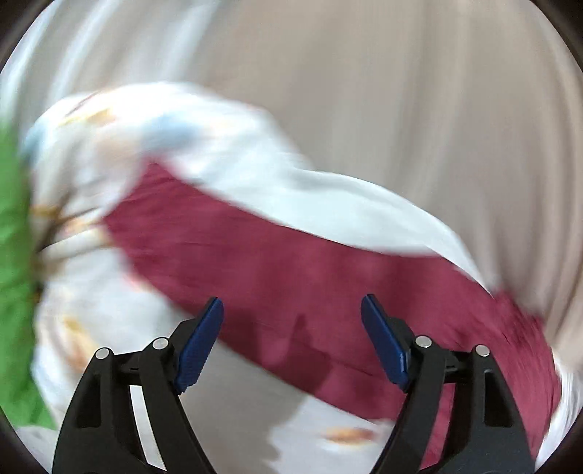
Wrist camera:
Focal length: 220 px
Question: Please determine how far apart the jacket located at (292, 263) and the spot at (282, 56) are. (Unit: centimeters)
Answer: 35.4

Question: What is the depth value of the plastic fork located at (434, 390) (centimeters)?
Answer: no plastic fork visible

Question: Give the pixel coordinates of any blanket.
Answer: (237, 175)

